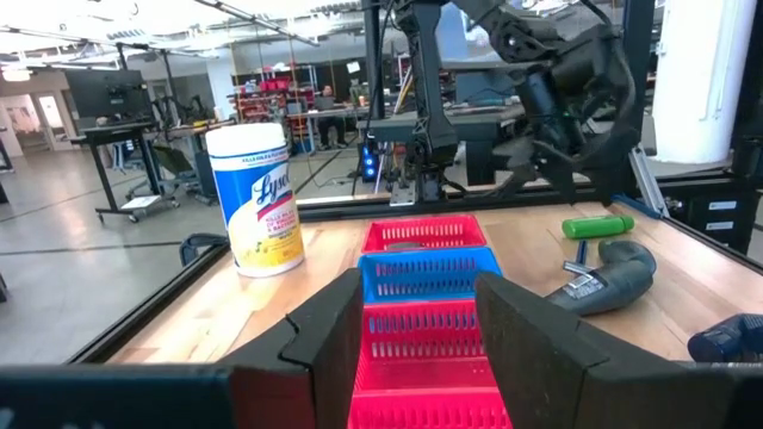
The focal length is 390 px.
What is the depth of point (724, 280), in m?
0.401
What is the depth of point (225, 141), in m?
0.451
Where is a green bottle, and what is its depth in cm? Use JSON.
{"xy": [602, 225], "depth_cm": 49.9}
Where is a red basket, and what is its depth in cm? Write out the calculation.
Location: (448, 231)
Endpoints: (366, 237), (481, 230)
Size in pixels = √((481 − 366)² + (237 − 230)²) = 115 px
Real size ≈ 13.1 cm
Distance = focal length × real size / size in pixels = 390 × 13.1 / 115 = 44.4 cm
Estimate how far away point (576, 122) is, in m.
0.451
